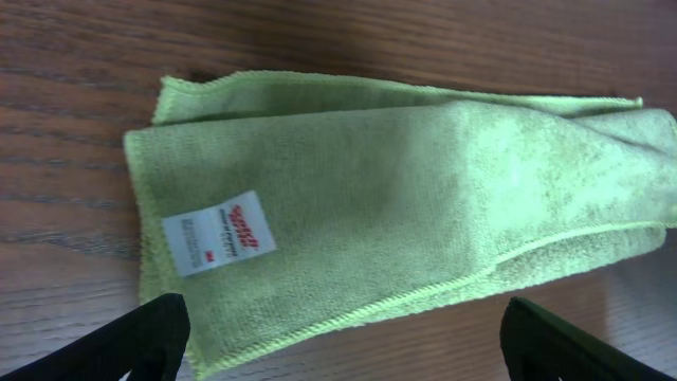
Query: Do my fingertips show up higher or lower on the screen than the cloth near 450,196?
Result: Lower
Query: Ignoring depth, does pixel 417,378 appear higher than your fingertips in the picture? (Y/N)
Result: N
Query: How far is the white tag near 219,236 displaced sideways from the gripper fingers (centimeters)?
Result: Left 4.1 cm
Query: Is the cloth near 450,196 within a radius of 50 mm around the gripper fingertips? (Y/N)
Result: N
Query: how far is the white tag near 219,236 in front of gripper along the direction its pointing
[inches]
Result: 1.1 in
